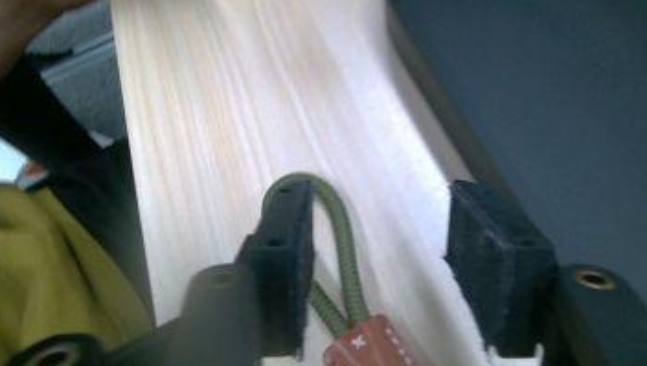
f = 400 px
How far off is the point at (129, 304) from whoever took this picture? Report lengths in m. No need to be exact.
About 0.24 m.
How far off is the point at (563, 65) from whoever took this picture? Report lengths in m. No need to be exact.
About 0.17 m.
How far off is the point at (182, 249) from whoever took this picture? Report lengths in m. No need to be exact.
About 0.17 m.
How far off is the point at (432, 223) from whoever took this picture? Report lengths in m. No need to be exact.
About 0.15 m.
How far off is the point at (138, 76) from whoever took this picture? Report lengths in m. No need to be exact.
About 0.22 m.
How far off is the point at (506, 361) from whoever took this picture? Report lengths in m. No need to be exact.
About 0.13 m.
